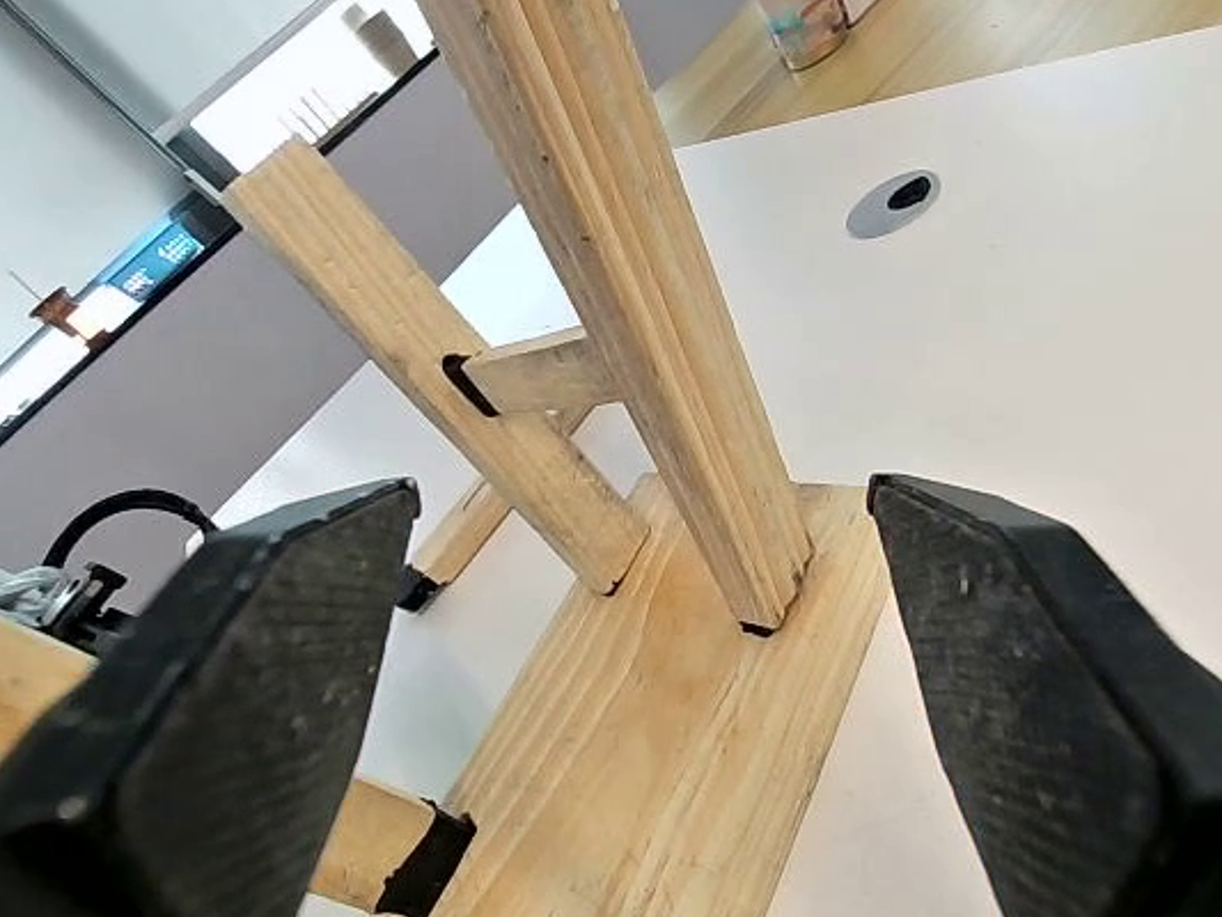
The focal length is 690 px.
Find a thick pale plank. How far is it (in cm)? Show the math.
Pixel: (290, 200)
Opposite edges: (259, 165), (630, 559)
Apparent span = sqrt((630 - 259)^2 + (559 - 165)^2) = 541 px
True span: about 21.0 cm
Depth = focal length * true span / apparent span = 690 * 21.0 / 541 = 26.8 cm
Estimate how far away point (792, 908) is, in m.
0.191
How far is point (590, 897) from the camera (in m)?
0.220
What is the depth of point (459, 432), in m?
0.280
